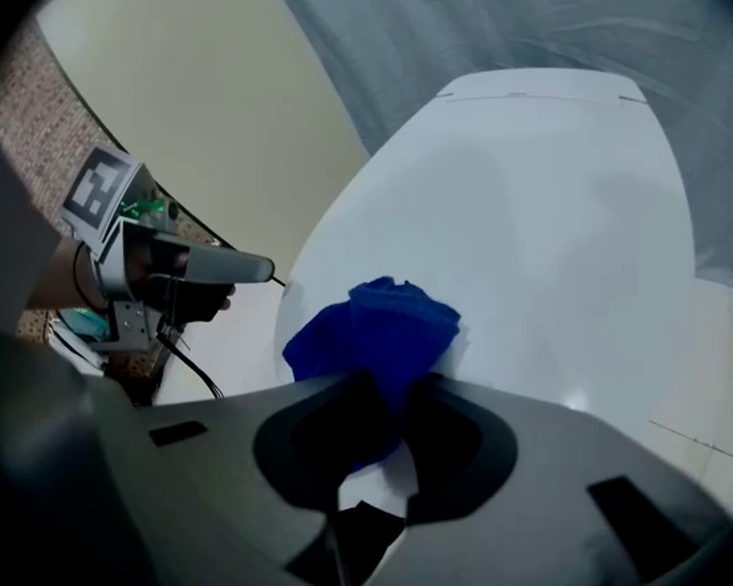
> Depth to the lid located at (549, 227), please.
Around 98 millimeters
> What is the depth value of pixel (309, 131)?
Around 694 millimeters
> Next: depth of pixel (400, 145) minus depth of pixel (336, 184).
Around -638 millimeters
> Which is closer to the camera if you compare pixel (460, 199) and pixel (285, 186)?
Pixel (460, 199)
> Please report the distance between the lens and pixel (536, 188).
Around 113 millimeters
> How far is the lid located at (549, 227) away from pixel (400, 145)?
Around 246 millimeters
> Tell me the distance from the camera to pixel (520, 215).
Around 114 millimeters
